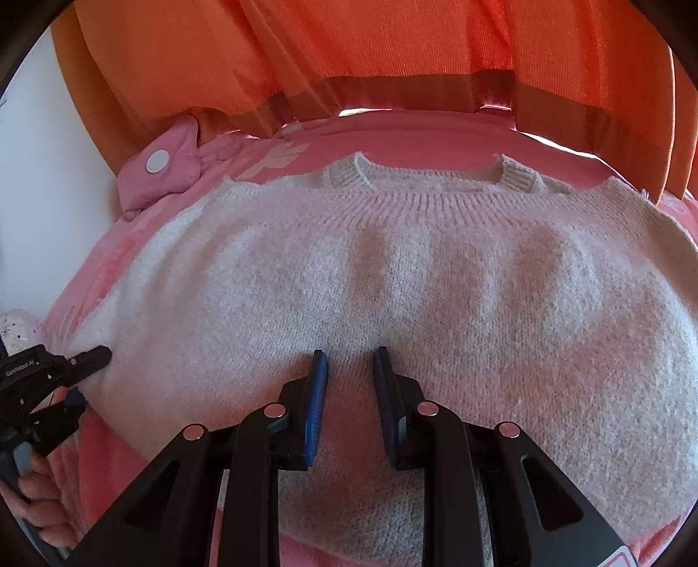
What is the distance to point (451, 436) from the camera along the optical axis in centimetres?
6.1

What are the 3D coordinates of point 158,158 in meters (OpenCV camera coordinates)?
(-0.320, -0.227, 0.330)

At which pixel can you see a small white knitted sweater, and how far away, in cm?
(415, 279), 12.2 cm

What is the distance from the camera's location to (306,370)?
105 mm

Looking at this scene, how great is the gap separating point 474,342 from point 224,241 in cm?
16.0

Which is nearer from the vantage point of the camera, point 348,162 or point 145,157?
point 348,162

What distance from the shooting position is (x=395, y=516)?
2.54 inches

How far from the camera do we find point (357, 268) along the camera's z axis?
0.133m

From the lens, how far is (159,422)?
0.311ft

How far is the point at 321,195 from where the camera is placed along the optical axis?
0.624ft

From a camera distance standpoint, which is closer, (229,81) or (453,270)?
(453,270)

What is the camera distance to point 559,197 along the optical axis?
0.148 m

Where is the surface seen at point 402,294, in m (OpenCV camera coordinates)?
(0.024, 0.001, 0.118)

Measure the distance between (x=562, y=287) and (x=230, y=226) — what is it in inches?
8.26

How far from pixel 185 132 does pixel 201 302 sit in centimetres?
39.6

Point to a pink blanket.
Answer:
[130,444]

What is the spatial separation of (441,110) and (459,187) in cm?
21.5

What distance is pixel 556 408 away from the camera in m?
0.070

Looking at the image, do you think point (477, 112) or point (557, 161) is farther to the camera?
point (477, 112)

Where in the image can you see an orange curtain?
(349, 57)
